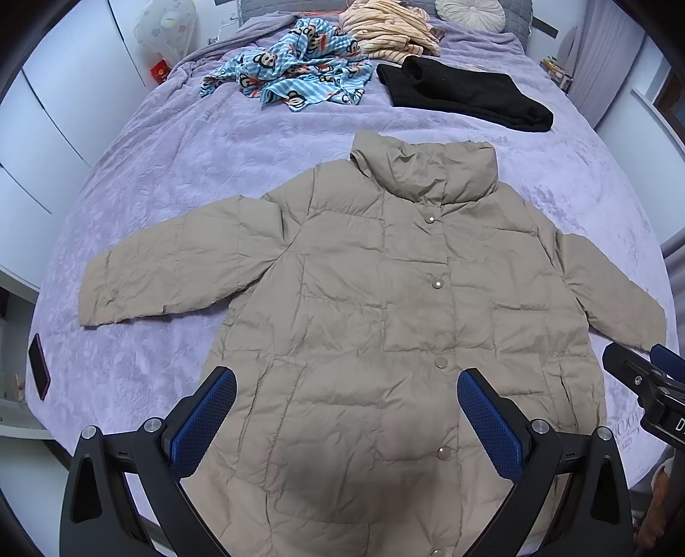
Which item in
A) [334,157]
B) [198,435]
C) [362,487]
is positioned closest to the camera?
[198,435]

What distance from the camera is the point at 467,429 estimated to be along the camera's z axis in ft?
0.74

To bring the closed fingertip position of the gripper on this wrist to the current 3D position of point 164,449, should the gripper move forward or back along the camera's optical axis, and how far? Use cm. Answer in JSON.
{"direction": "back", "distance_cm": 7.7}

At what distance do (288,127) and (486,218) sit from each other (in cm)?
39.1

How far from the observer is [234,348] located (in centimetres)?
27.9

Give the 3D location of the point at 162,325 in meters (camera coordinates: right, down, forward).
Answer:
(-0.256, 0.049, 0.306)

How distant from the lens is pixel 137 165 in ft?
1.39

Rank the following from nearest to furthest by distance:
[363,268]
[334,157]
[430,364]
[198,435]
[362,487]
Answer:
[198,435] < [362,487] < [430,364] < [363,268] < [334,157]

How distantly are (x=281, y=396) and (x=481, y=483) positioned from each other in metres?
0.24

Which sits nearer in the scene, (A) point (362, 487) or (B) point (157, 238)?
(A) point (362, 487)

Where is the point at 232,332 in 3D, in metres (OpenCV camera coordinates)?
(-0.131, 0.049, 0.288)

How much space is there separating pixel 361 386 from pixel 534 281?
281mm

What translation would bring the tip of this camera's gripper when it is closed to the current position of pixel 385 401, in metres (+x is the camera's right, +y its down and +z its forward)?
(0.043, 0.077, 0.115)

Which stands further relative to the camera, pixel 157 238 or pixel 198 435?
pixel 157 238

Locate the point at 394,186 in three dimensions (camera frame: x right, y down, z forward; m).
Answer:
(0.073, -0.149, 0.349)

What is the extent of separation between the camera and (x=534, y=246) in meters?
0.32

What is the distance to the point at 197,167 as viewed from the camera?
0.42 meters

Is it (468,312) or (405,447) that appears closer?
(405,447)

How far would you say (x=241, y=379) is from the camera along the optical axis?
259 mm

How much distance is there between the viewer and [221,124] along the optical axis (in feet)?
1.53

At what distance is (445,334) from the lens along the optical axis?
279mm

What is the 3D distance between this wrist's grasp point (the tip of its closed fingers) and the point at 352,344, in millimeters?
152

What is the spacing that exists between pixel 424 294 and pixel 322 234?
0.15 metres

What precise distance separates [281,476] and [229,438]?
0.227ft

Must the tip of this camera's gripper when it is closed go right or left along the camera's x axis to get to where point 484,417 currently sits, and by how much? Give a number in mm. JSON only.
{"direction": "right", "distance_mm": 52}

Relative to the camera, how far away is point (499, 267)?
318 millimetres

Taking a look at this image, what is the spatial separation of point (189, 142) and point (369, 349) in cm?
58.0
